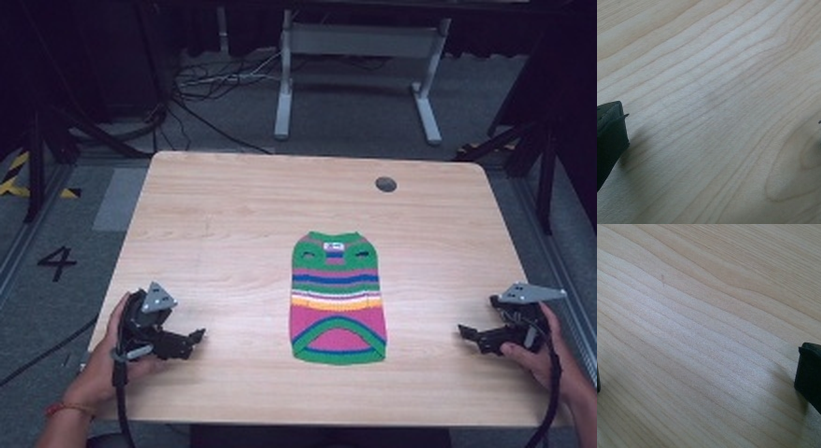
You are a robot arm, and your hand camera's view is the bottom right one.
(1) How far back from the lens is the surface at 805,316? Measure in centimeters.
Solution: 12.8cm.
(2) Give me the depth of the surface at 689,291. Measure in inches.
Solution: 4.9in.
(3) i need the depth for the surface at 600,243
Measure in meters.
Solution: 0.133m.
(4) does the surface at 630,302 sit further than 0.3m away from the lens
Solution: No.
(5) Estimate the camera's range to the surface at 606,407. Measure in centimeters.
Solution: 9.0cm.
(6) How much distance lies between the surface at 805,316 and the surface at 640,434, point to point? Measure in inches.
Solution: 4.4in.
